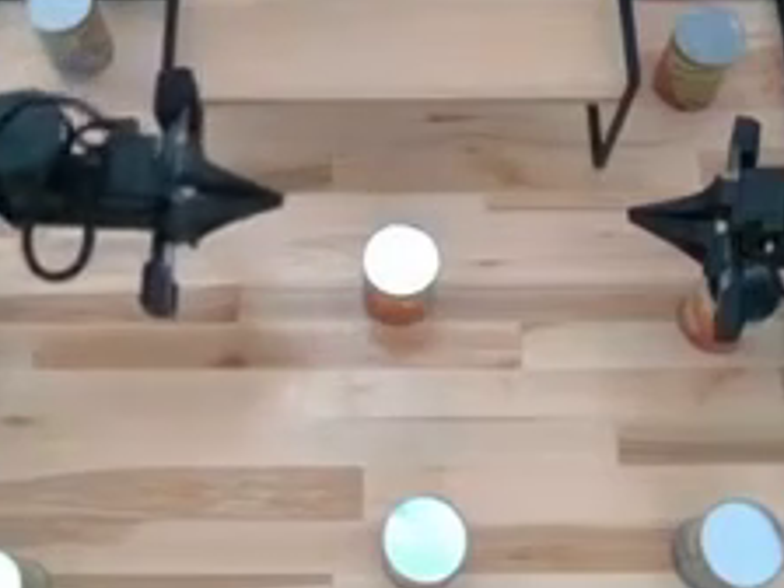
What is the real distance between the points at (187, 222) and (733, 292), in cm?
41.9
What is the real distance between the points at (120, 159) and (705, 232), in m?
0.460
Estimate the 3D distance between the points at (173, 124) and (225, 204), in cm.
7.4
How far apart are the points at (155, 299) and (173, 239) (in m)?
0.053
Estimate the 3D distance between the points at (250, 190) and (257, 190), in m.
0.005
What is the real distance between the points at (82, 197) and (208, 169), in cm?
9.4
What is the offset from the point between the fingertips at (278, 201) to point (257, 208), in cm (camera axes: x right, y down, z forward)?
-1.5, 0.5, -0.9
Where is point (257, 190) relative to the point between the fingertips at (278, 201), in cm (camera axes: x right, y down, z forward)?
-1.5, -0.8, -0.6
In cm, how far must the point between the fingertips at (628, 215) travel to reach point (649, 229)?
2.2
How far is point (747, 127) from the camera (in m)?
0.917
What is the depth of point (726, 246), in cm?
89.7
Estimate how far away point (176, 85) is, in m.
0.841
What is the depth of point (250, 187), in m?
0.839
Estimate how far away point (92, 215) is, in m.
0.821
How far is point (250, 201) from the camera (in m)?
0.836
